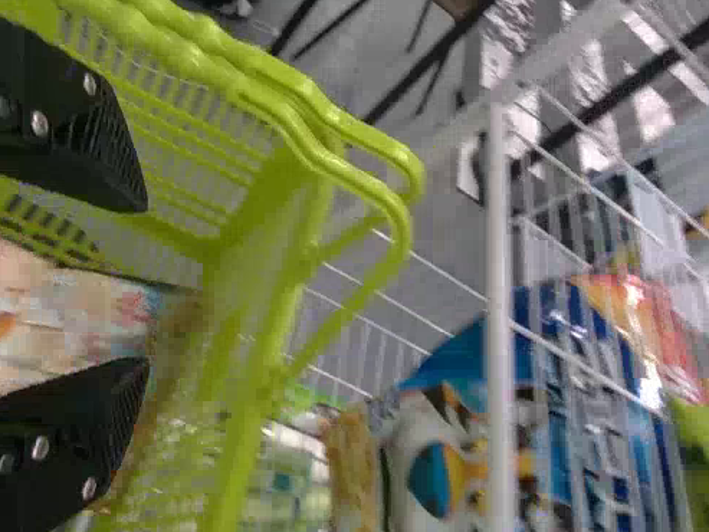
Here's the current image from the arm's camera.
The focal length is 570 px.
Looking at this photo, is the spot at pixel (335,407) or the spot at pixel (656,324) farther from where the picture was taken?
The spot at pixel (335,407).
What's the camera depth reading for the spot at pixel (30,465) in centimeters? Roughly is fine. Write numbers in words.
Twelve centimetres.
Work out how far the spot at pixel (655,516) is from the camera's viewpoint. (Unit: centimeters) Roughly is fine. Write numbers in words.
Thirty-five centimetres.
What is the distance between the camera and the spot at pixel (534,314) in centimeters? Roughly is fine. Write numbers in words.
Forty-four centimetres.
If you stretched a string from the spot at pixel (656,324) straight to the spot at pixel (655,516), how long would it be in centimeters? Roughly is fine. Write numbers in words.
Fourteen centimetres.
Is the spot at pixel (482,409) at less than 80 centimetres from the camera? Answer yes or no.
Yes.
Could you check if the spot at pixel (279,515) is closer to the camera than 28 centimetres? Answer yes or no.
No.
